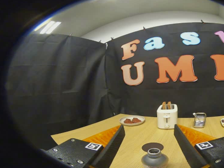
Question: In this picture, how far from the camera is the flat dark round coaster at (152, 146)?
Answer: 0.345m from the camera.

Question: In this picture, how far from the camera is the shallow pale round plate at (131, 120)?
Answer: 0.728m from the camera.

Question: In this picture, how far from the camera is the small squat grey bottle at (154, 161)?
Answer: 0.157m from the camera.

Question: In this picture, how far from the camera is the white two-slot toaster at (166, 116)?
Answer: 0.483m from the camera.

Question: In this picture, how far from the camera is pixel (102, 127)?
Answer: 0.702m from the camera.

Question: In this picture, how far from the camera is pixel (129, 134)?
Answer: 0.520m from the camera.

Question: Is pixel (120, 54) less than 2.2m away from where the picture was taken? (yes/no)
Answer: yes

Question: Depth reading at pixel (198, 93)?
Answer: About 0.565m from the camera.

